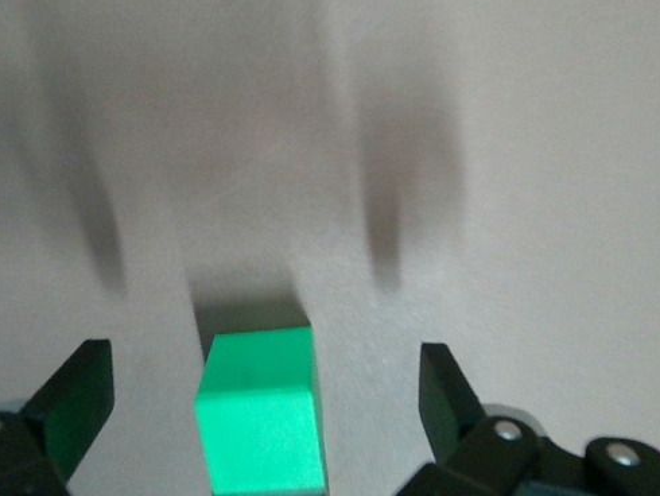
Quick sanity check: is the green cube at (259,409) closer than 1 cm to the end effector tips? no
